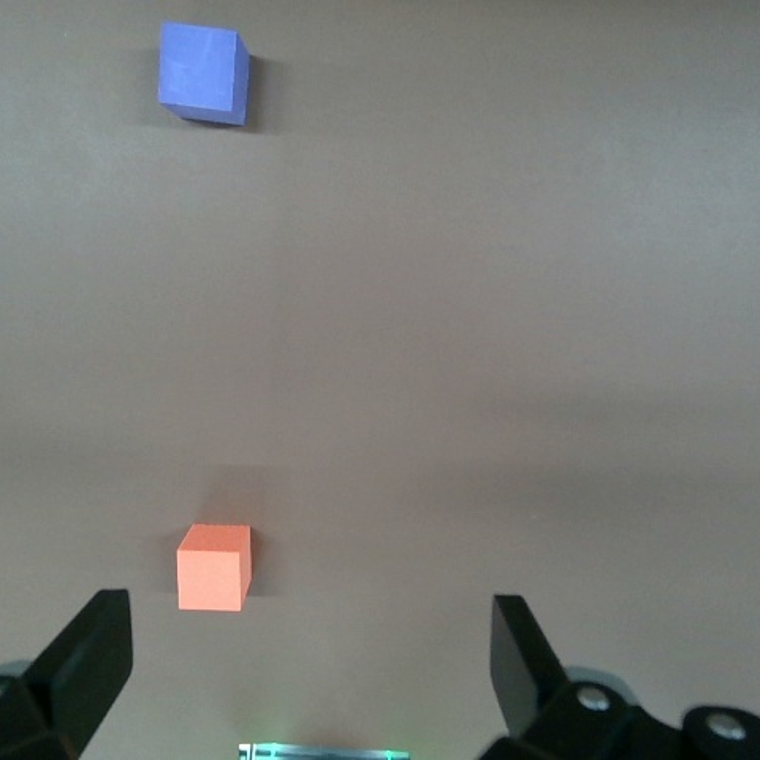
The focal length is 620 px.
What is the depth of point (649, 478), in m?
0.627
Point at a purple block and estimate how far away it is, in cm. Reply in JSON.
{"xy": [203, 72], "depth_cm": 48.4}
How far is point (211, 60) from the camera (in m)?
0.482
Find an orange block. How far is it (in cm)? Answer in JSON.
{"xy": [214, 567], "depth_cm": 58.3}
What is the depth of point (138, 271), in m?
0.578
